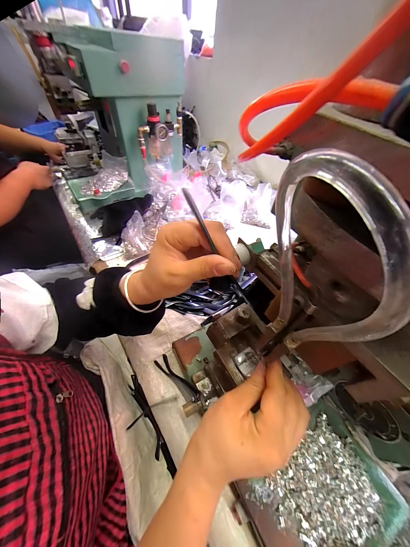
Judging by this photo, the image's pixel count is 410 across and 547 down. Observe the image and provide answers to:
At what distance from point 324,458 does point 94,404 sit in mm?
367

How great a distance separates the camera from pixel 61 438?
0.696 feet

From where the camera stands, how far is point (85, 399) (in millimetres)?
295

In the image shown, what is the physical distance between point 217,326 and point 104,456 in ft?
0.83

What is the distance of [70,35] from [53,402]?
32.58 inches

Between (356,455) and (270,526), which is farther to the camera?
(356,455)

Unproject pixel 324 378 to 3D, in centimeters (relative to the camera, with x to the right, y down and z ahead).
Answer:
(20.0, 17.6, 32.3)

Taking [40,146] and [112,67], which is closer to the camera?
[112,67]

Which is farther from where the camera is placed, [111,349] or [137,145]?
[137,145]

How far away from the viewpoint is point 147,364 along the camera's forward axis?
1.341ft

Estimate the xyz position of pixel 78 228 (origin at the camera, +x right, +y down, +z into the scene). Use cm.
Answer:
(-44.0, -15.6, 66.9)

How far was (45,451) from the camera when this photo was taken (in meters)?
0.19

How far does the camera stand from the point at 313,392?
32.1 cm

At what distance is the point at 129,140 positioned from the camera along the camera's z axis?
665 millimetres

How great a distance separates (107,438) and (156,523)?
155 mm

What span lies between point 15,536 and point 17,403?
9.6cm

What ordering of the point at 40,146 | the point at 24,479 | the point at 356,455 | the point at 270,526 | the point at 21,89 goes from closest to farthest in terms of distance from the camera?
the point at 24,479, the point at 270,526, the point at 356,455, the point at 40,146, the point at 21,89

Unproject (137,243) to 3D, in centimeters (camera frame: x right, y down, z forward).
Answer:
(-21.0, -9.2, 60.0)

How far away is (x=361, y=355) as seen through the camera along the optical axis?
0.417ft

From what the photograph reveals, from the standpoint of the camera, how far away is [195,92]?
100.7 centimetres

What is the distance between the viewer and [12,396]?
198 millimetres

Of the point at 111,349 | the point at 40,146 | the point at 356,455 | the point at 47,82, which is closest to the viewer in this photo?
the point at 356,455

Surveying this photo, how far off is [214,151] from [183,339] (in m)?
1.11
